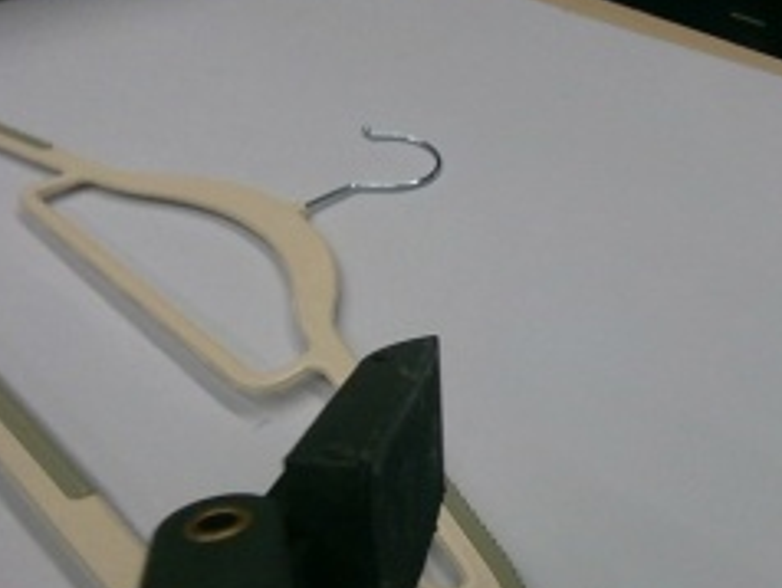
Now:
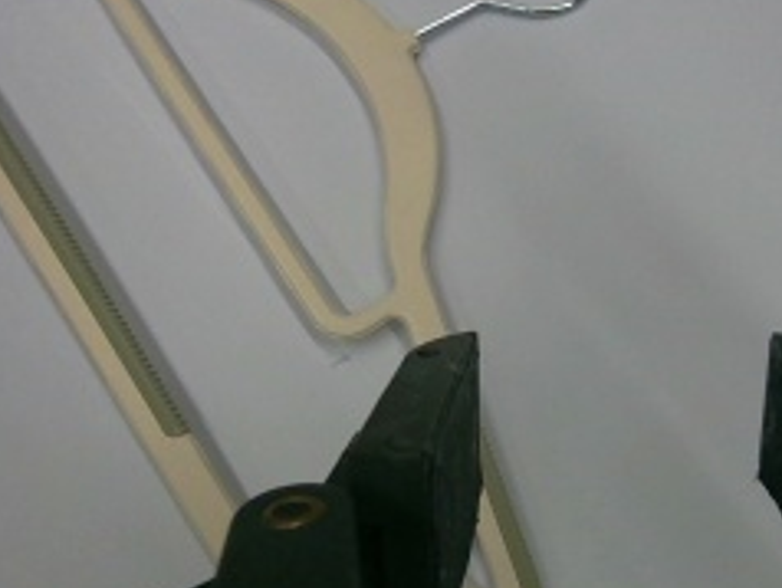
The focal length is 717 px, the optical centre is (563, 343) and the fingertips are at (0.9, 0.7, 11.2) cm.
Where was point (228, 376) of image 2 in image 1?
[139, 445]
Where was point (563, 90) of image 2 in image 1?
[431, 225]
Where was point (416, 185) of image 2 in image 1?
[318, 286]
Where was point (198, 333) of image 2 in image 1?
[107, 416]
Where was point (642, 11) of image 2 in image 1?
[480, 181]
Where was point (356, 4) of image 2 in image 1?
[251, 196]
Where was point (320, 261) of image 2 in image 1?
[232, 347]
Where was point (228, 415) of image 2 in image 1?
[140, 479]
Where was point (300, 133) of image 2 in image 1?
[208, 271]
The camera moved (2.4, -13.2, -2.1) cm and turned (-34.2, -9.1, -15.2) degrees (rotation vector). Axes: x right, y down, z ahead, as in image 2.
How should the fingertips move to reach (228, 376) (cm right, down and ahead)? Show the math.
In image 1: (139, 445)
Lens distortion: small
With the camera's turn undone = (139, 445) rotated by (34.2, 9.1, 15.2) degrees = (281, -109)
Shift in y = -109 - 376 = -485 px
Pixels from centre = -109 - 343 = -452 px
Depth = (focal length · move down - pixels from centre · move ahead) / shift = (717 · (-13.2) - (-452) · (-2.1)) / (-485) = (-9464.4 - 949.2) / (-485) = -10413.6 / (-485) = 21.5 cm
Right of the camera = (x - centre x) · depth / focal length = (228 - 563) · 21.5 / 717 = -10.0 cm
Down from the camera = (y - centre y) · depth / focal length = (376 - 343) · 21.5 / 717 = 1.0 cm
Offset = (right, down, depth) - fingertips = (-10.0, 1.0, 21.5) - (0.9, 0.7, 11.2) = (-10.9, 0.3, 10.3) cm
Between the fingers? no
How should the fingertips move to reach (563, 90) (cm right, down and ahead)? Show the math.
In image 1: (431, 225)
Lens distortion: small
With the camera's turn undone = (431, 225) rotated by (34.2, 9.1, 15.2) degrees = (642, -356)
Shift in y = -356 - 90 = -446 px
Pixels from centre = -356 - 343 = -699 px
Depth = (focal length · move down - pixels from centre · move ahead) / shift = (717 · (-13.2) - (-699) · (-2.1)) / (-446) = (-9464.4 - 1467.9) / (-446) = -10932.3 / (-446) = 24.5 cm
Right of the camera = (x - centre x) · depth / focal length = (563 - 563) · 24.5 / 717 = 0.0 cm
Down from the camera = (y - centre y) · depth / focal length = (90 - 343) · 24.5 / 717 = -8.6 cm
Offset = (right, down, depth) - fingertips = (0.0, -8.6, 24.5) - (0.9, 0.7, 11.2) = (-0.9, -9.3, 13.3) cm
Between the fingers? no
